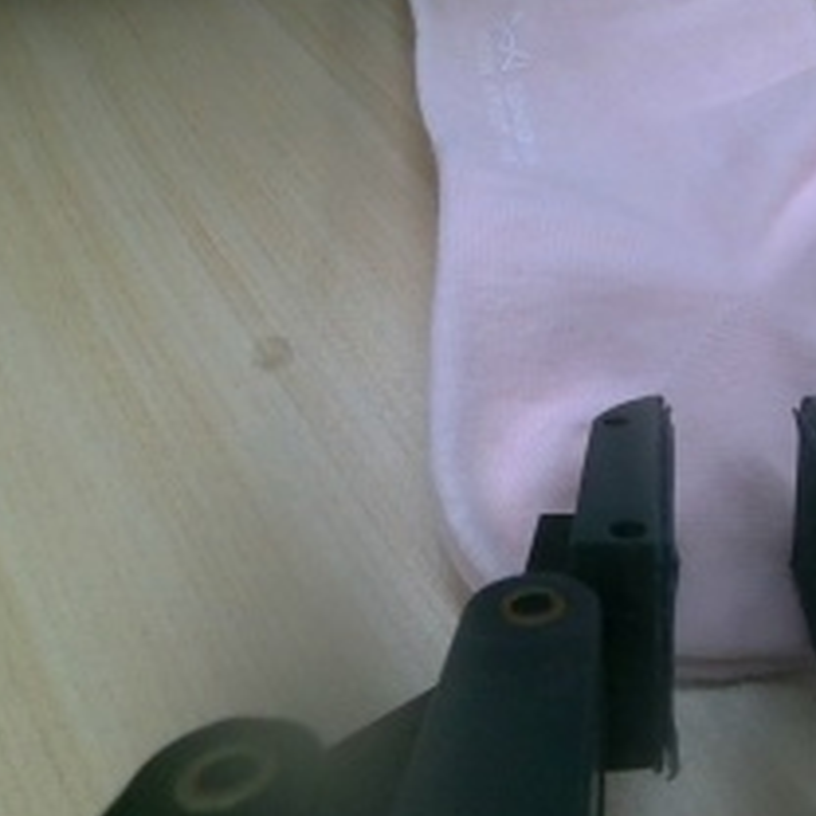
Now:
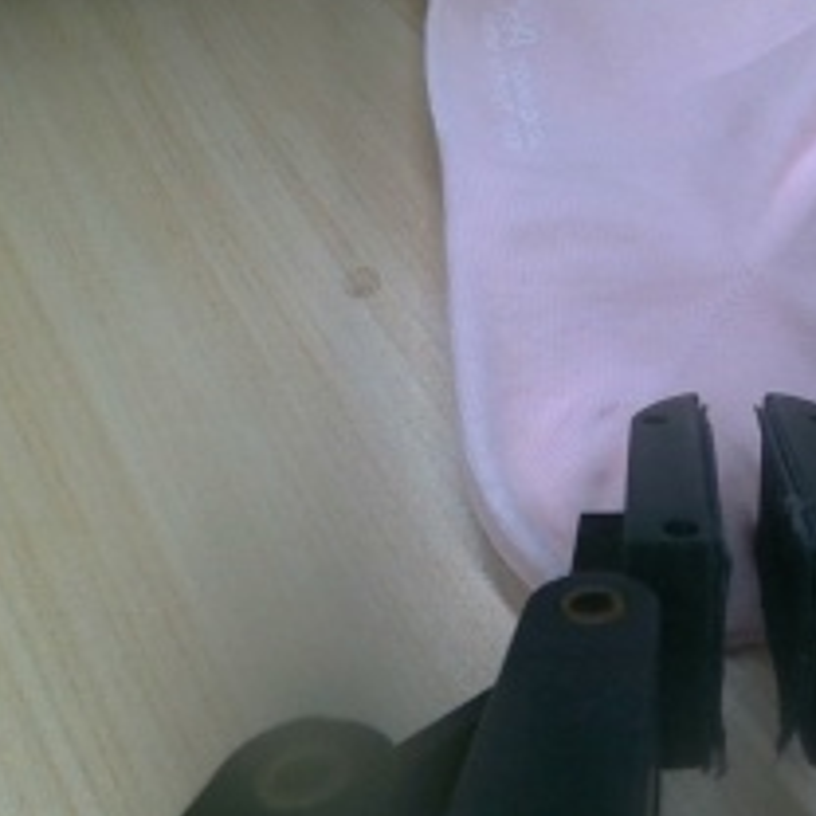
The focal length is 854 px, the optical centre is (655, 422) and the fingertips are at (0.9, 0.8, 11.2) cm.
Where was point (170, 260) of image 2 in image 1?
[62, 330]
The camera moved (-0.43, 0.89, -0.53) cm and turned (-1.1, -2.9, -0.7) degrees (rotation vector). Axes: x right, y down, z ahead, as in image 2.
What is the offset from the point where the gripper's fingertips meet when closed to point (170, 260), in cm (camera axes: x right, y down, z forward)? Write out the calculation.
Match in image 1: (62, 330)
Lens distortion: small
Without the rotation = (62, 330) rotated by (1.1, 2.9, 0.7) degrees = (124, 310)
Shift in y = 310 − 260 = 50 px
Pixels from centre = 310 − 422 = -112 px
Depth = (focal length × move down − pixels from centre × move ahead) / shift = (854 × 0.89 − (-112) × (-0.53)) / 50 = (760.06 − 59.36) / 50 = 700.7 / 50 = 14.0 cm
Right of the camera = (x − centre x) × depth / focal length = (170 − 655) × 14.0 / 854 = -8.0 cm
Down from the camera = (y − centre y) × depth / focal length = (260 − 422) × 14.0 / 854 = -2.7 cm
Offset = (right, down, depth) − fingertips = (-8.0, -2.7, 14.0) − (0.9, 0.8, 11.2) = (-8.9, -3.5, 2.8) cm
Between the fingers? no
